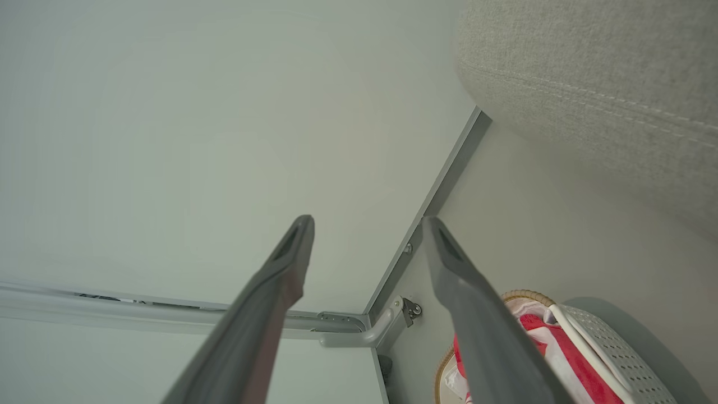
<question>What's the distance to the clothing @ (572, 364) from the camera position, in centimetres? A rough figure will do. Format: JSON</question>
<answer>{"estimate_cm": 29}</answer>
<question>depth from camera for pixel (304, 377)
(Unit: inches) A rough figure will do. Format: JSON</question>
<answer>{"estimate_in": 28}</answer>
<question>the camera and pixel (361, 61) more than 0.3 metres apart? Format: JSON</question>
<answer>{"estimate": true}</answer>
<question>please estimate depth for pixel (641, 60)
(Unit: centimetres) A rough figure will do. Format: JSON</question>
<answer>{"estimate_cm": 13}</answer>
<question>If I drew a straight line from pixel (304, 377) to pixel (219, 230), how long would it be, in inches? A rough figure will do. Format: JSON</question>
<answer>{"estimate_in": 17}</answer>
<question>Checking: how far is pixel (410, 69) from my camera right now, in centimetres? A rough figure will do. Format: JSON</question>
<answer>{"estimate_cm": 58}</answer>
